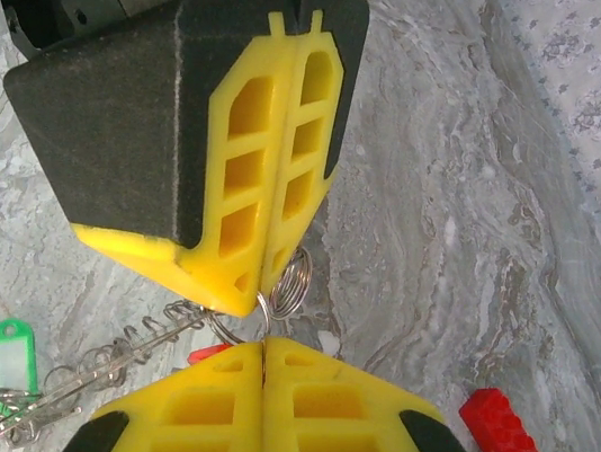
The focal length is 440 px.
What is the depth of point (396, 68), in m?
0.480
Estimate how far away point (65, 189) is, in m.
0.086
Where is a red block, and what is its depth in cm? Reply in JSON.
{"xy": [487, 415], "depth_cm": 31.9}
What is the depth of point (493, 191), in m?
0.465
